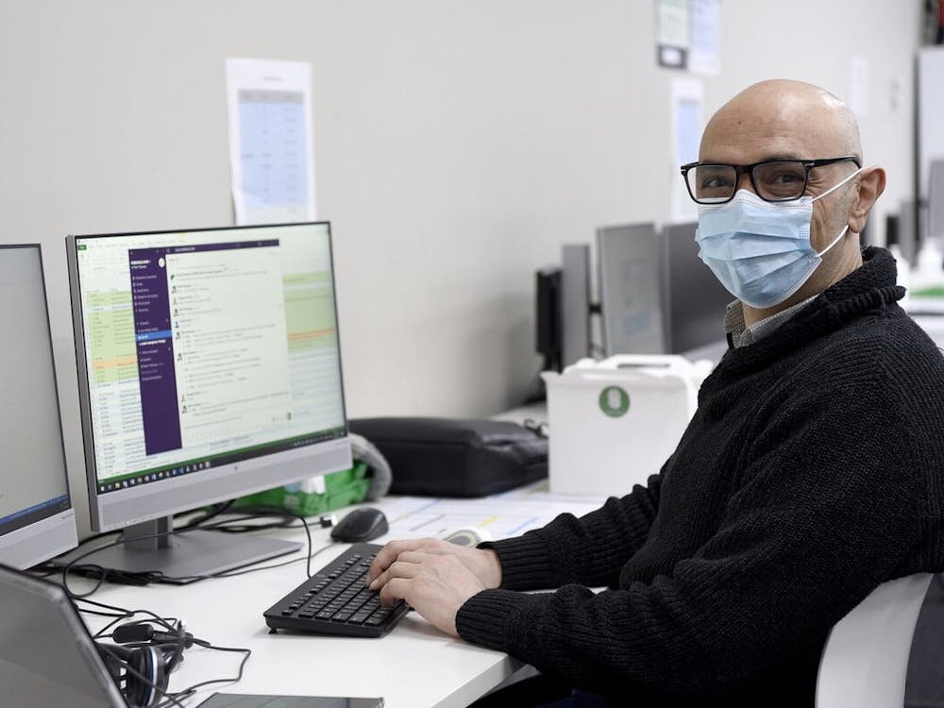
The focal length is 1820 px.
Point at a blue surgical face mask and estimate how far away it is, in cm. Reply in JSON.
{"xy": [761, 245], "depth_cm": 181.0}
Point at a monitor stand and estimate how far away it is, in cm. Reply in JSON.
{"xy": [187, 550], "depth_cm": 200.5}
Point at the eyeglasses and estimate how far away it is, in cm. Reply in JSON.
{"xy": [761, 179], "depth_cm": 181.8}
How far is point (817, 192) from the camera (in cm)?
180.4
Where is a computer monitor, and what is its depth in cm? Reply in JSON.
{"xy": [203, 381], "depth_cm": 197.1}
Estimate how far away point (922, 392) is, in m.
1.62
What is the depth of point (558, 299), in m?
2.86
